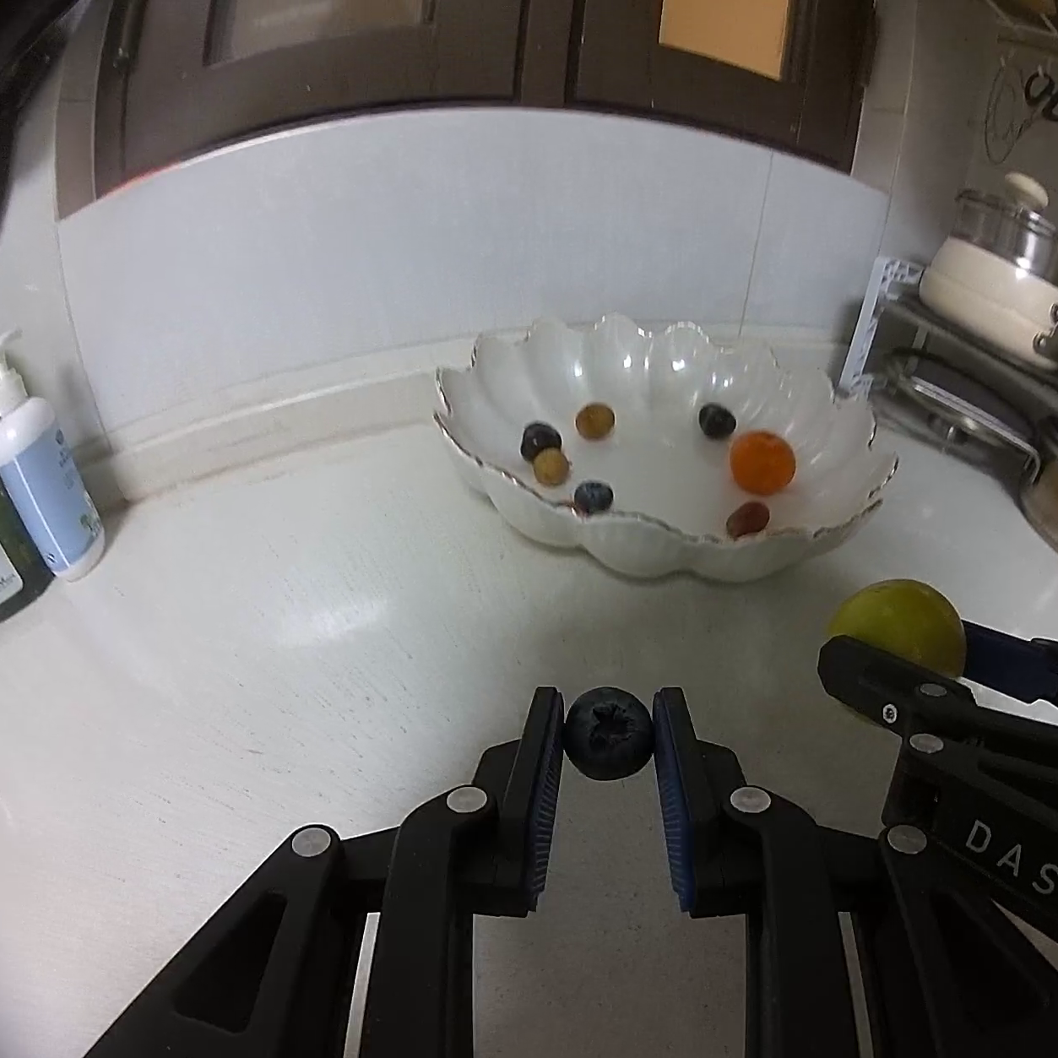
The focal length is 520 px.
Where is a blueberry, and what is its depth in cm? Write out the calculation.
Position in the image: (605, 734)
Edge pixels: (608, 687), (608, 779)
Span in the image = 779 - 687 = 92 px
True span ≈ 2.2 cm
Distance from the camera = focal length · true span / span in the image = 520 · 2.2 / 92 = 12.4 cm
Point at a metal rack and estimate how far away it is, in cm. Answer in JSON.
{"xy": [887, 299], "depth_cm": 42.3}
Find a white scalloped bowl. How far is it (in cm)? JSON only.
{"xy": [666, 474], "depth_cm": 34.6}
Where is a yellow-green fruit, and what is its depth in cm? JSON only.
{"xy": [906, 620], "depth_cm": 13.9}
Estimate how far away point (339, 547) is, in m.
0.279
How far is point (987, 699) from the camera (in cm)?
23.6
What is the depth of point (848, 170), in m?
0.437
